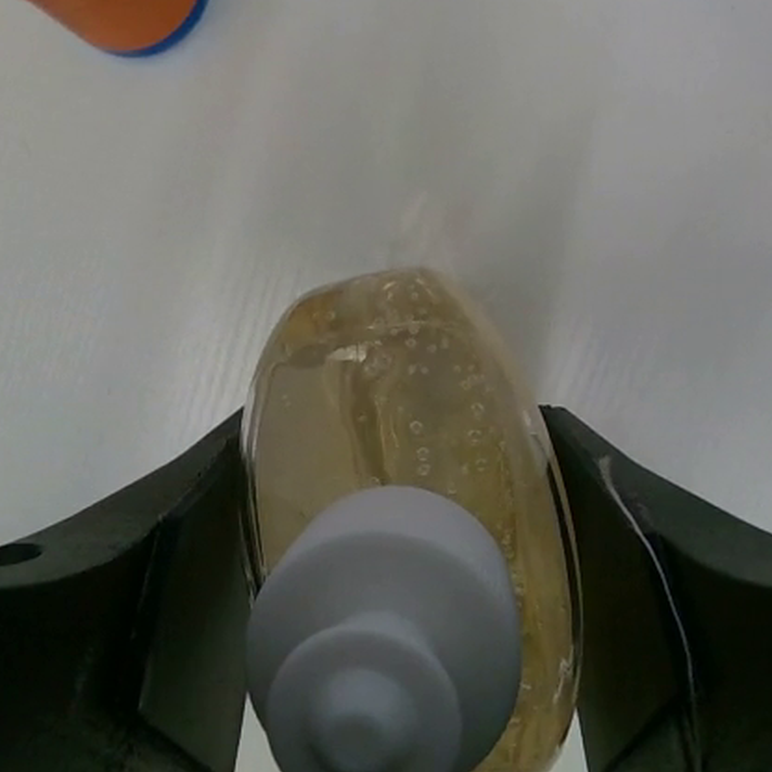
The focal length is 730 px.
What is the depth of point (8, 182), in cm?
26.5
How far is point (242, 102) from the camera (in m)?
0.259
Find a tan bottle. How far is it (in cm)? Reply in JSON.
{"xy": [433, 579], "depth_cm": 7.3}
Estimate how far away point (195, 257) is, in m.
0.261
